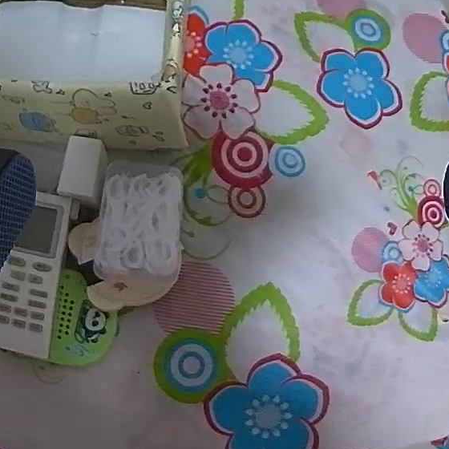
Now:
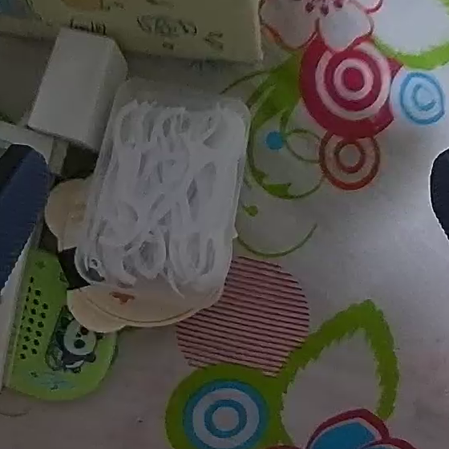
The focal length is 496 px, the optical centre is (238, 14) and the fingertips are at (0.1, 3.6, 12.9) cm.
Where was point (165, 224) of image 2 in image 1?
[141, 237]
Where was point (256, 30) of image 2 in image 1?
[182, 131]
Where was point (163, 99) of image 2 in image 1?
[133, 171]
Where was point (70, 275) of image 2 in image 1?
[89, 277]
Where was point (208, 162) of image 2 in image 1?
[161, 202]
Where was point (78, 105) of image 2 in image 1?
[85, 179]
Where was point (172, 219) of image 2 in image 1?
[144, 234]
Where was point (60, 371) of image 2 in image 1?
[84, 343]
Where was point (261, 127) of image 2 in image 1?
[191, 186]
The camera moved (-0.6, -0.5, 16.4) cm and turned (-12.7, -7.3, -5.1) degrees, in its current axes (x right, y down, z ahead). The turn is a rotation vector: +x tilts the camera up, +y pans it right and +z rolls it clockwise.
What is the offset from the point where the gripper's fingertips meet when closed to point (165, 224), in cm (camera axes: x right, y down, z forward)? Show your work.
Match in image 1: (141, 237)
Lens distortion: too large to triangulate
Depth by eye ≈ 17.3 cm
Right of the camera ≈ -2.7 cm
Down from the camera ≈ 7.9 cm
Offset = (right, down, depth) - fingertips = (-2.7, 7.9, 17.3) - (0.1, 3.6, 12.9) = (-2.8, 4.3, 4.4) cm
Would closing now pinch that exact spot? no
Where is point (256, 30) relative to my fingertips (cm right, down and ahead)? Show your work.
Match in image 1: (182, 131)
Lens distortion: too large to triangulate
Depth by eye ≈ 18.8 cm
Right of the camera = (x - centre x) * depth / focal length = (256 - 238) * 18.8 / 496 = 0.7 cm
Down from the camera = (y - centre y) * depth / focal length = (30 - 14) * 18.8 / 496 = 0.6 cm
Offset = (right, down, depth) - fingertips = (0.7, 0.6, 18.8) - (0.1, 3.6, 12.9) = (0.6, -3.0, 5.9) cm
Would closing now pinch that exact spot? no
